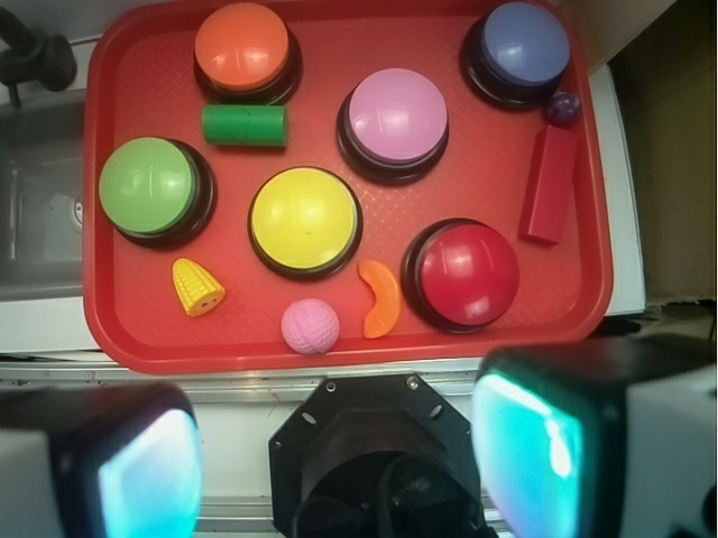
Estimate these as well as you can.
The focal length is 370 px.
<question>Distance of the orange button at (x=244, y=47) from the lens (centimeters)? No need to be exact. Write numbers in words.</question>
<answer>twenty-six centimetres</answer>
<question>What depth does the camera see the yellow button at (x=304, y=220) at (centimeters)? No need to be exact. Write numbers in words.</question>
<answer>twenty-six centimetres</answer>
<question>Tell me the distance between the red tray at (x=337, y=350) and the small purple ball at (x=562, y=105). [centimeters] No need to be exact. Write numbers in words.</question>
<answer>twenty-six centimetres</answer>
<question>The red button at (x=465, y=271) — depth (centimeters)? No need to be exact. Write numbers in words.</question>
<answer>twenty-five centimetres</answer>
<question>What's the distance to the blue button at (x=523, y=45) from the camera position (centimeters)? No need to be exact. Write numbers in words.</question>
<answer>twenty-seven centimetres</answer>
